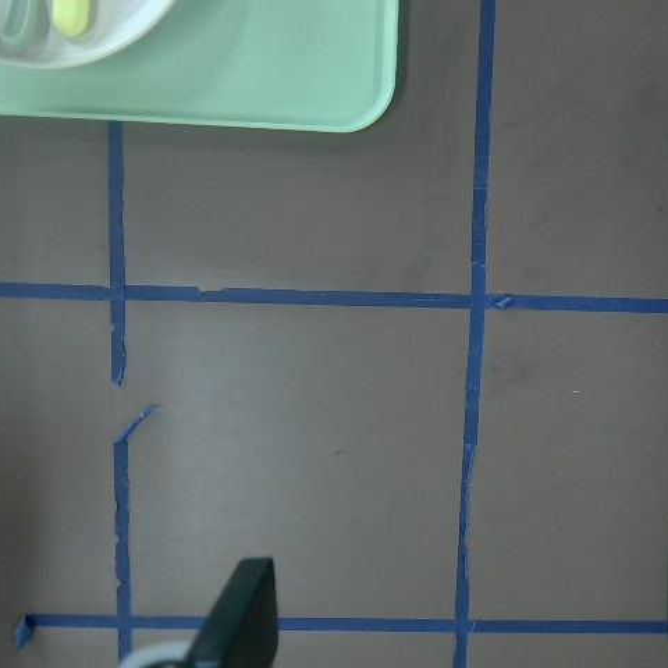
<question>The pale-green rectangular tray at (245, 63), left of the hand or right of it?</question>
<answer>left</answer>
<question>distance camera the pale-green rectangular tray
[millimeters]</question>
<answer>approximately 416 millimeters</answer>
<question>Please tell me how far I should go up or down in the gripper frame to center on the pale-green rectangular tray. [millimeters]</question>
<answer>206 millimeters up</answer>
